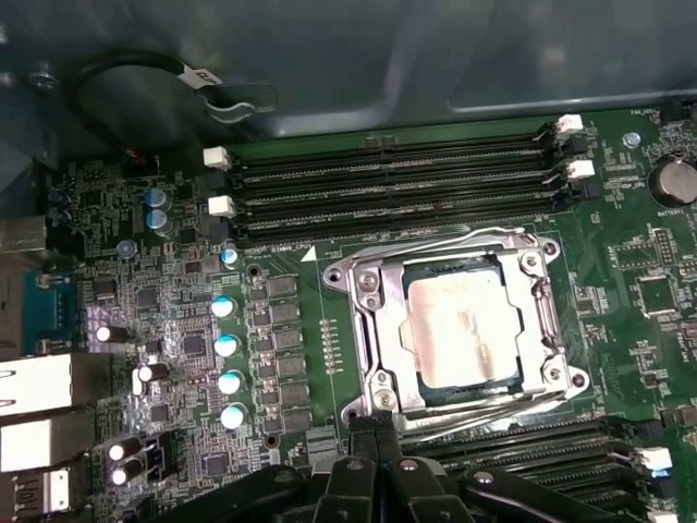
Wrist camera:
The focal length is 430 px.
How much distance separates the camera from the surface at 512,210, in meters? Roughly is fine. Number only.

0.19

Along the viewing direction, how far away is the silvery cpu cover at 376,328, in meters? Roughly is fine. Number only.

0.17

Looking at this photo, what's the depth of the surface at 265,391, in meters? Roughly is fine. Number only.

0.17

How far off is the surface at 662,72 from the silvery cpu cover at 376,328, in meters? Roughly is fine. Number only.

0.16

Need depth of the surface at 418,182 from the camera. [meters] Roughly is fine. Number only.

0.19

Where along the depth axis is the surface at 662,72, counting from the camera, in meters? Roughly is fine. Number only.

0.18

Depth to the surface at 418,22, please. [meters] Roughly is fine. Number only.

0.13

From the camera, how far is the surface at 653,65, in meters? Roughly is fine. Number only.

0.17

